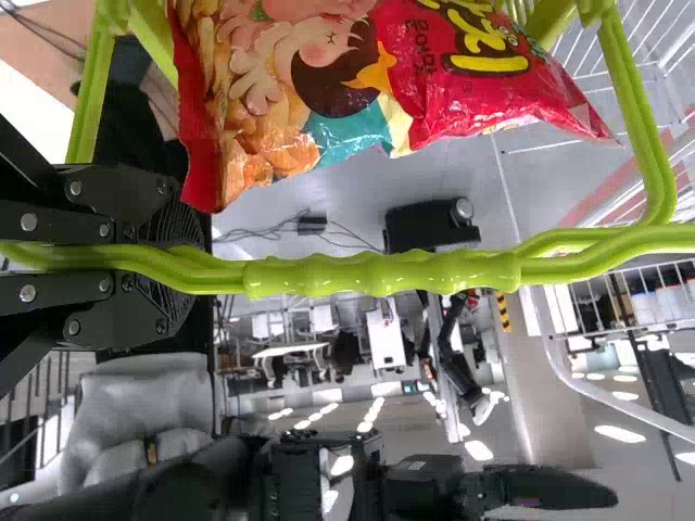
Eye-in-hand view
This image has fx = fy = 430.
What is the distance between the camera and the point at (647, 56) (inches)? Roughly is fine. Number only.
25

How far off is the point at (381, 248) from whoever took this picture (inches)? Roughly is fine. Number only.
140

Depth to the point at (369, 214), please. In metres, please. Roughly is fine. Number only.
2.87

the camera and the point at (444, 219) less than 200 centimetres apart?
no

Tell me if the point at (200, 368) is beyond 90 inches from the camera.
no

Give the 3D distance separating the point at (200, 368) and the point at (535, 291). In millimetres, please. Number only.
1009

